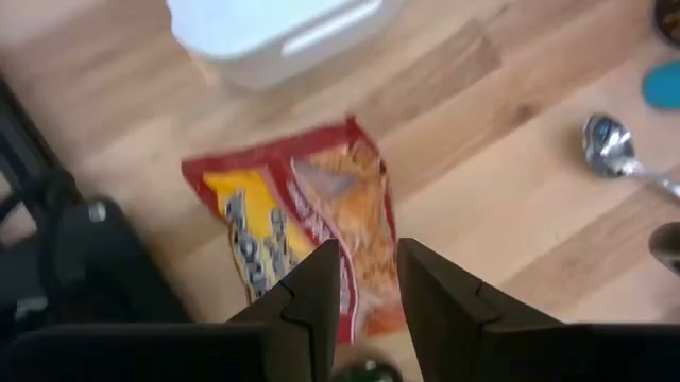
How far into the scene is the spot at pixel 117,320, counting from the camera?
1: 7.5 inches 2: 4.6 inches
1
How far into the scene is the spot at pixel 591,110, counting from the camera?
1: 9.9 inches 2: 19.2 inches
1
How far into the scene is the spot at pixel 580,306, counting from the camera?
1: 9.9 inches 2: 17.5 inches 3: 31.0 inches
1
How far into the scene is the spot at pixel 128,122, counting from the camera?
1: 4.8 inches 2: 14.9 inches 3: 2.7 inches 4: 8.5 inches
4
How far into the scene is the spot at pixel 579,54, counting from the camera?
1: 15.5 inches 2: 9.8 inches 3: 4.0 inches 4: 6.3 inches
2
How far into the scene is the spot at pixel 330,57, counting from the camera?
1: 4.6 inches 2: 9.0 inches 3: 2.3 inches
2
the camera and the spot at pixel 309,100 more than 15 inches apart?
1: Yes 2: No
2
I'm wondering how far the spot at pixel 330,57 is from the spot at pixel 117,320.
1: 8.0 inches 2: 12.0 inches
1
